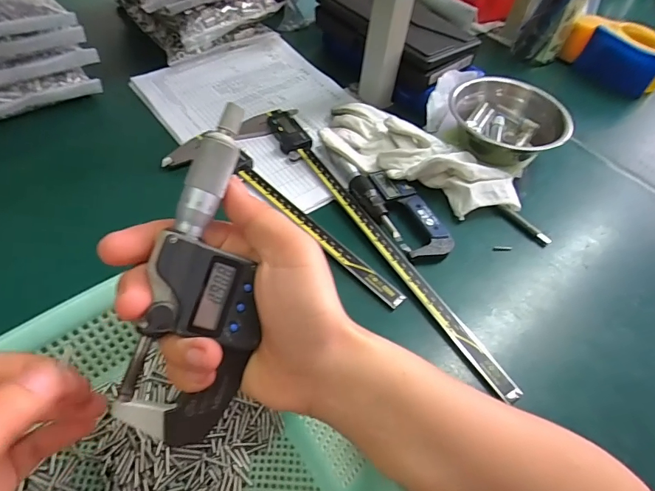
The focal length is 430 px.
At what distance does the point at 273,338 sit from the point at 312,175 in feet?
0.91

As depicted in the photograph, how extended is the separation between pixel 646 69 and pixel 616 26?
7.1cm

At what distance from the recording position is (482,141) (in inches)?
17.57

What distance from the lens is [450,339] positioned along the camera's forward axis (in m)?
0.35

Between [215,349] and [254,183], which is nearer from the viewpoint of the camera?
[215,349]

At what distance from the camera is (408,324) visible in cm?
35.8

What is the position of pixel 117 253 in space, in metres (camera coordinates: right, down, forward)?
(-0.091, 0.004, 0.187)

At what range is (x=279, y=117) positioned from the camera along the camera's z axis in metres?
0.48

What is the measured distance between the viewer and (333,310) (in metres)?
0.19

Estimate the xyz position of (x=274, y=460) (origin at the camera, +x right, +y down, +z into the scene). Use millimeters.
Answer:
(-35, 142, 284)

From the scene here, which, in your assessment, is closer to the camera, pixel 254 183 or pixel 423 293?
pixel 423 293

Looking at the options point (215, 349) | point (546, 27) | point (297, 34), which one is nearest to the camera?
point (215, 349)

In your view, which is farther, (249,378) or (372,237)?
(372,237)

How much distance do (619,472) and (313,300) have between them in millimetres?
187

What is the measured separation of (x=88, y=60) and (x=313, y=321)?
1.485 ft

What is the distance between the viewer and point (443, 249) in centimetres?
39.3

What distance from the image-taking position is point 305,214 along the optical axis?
1.355 feet

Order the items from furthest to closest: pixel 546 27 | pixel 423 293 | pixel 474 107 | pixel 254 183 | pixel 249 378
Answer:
pixel 546 27 → pixel 474 107 → pixel 254 183 → pixel 423 293 → pixel 249 378

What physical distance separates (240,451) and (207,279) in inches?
5.97

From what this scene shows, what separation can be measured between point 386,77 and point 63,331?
1.325 ft

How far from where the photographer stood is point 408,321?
35.9 cm

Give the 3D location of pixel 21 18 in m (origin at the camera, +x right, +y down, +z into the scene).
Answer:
(-0.290, -0.215, 0.409)

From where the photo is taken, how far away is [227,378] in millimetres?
207
